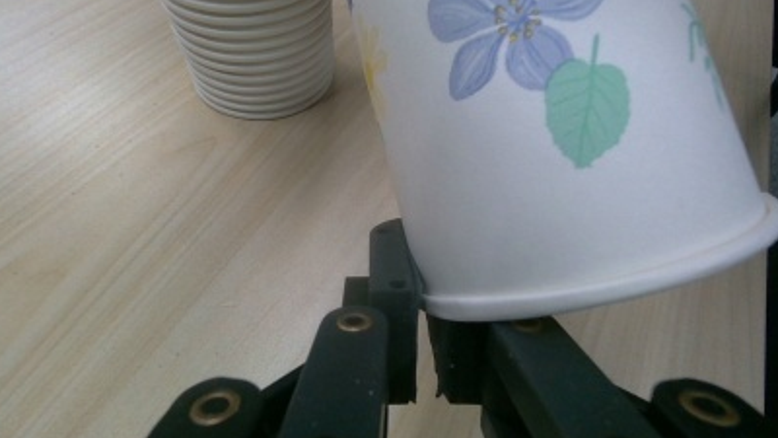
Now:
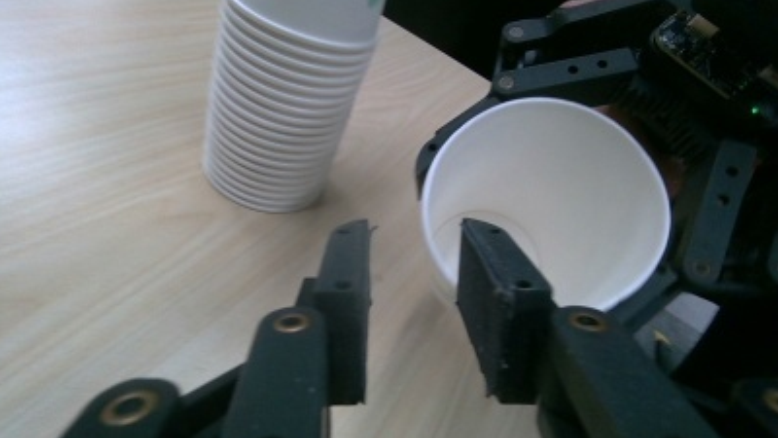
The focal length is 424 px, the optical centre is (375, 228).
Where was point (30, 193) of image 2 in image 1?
[29, 164]
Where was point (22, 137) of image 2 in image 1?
[8, 108]
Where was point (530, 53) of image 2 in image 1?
moved
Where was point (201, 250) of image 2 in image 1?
[209, 180]
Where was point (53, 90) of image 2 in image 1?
[26, 48]
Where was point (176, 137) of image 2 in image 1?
[160, 62]
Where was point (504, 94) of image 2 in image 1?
moved
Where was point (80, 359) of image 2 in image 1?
[111, 319]
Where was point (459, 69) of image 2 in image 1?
out of view
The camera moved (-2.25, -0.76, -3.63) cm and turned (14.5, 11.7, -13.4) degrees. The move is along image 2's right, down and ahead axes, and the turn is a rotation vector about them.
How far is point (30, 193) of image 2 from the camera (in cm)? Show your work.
Same point in image 1: (29, 164)
Lens distortion: small
Corrected for the turn = (29, 164) rotated by (-14.5, -11.7, 13.4) degrees = (-111, 165)
Parallax in x = -111 − 30 = -141 px
Pixels from centre = -111 − 375 = -486 px
Depth = (focal length × move right − pixels from centre × move ahead) / parallax = (424 × (-2.25) − (-486) × (-3.63)) / (-141) = (-954 − 1764.18) / (-141) = -2718.18 / (-141) = 19.3 cm
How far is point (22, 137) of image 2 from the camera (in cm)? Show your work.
Same point in image 1: (8, 108)
Lens distortion: small
Corrected for the turn = (8, 108) rotated by (-14.5, -11.7, 13.4) degrees = (-106, 101)
Parallax in x = -106 − 22 = -128 px
Pixels from centre = -106 − 375 = -481 px
Depth = (focal length × move right − pixels from centre × move ahead) / parallax = (424 × (-2.25) − (-481) × (-3.63)) / (-128) = (-954 − 1746.03) / (-128) = -2700.03 / (-128) = 21.1 cm
